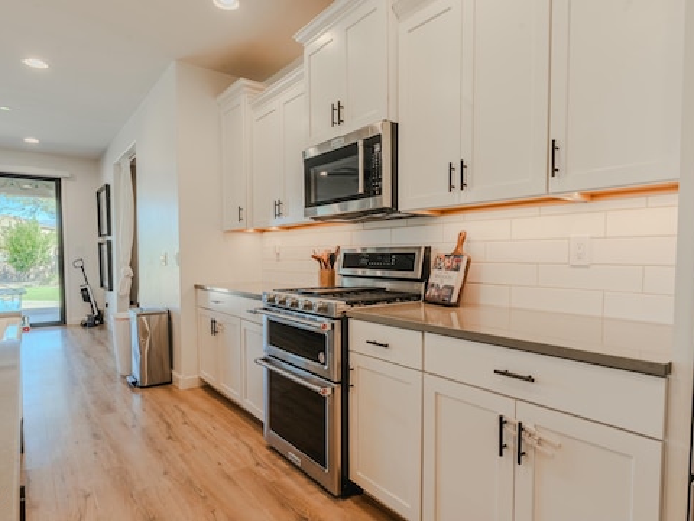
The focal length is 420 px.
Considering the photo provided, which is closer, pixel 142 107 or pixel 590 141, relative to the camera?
pixel 590 141

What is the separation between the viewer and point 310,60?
2.59 m

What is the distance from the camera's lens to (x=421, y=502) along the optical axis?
5.26 ft

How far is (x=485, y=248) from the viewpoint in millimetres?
2002

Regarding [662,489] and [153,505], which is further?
[153,505]

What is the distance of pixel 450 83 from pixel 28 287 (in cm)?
748

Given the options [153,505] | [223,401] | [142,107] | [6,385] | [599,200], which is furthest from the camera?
[142,107]

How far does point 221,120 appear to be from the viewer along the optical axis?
145 inches

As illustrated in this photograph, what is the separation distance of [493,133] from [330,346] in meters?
1.15

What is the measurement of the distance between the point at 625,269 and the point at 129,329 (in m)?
3.96

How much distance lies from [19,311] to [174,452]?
3.81 feet

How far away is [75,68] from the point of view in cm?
365

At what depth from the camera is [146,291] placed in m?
4.44

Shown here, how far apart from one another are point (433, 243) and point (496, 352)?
1.00 metres

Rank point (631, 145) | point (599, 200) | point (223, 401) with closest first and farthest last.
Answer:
1. point (631, 145)
2. point (599, 200)
3. point (223, 401)

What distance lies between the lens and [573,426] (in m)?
1.15

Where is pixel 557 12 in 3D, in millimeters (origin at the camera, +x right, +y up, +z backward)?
(731, 860, -1438)

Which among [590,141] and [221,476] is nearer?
[590,141]

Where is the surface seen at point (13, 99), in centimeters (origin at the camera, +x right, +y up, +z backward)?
(-340, 165, -435)

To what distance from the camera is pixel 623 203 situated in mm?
1536

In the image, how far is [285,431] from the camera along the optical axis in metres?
2.29

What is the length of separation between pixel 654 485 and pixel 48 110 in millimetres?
5902

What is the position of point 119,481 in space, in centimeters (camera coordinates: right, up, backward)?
(-117, -113, -218)
